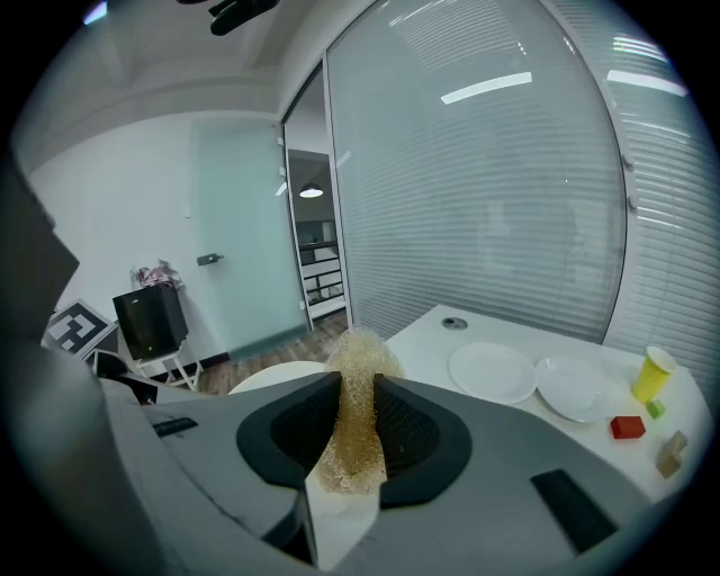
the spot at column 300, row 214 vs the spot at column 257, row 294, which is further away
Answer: the spot at column 300, row 214
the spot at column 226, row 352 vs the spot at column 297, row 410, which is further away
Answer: the spot at column 226, row 352
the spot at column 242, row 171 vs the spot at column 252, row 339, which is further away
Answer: the spot at column 252, row 339
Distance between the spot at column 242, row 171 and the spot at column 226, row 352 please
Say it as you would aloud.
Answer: six feet
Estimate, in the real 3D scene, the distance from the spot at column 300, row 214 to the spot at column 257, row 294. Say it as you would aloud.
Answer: five feet
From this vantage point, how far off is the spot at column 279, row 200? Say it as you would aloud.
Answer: five feet
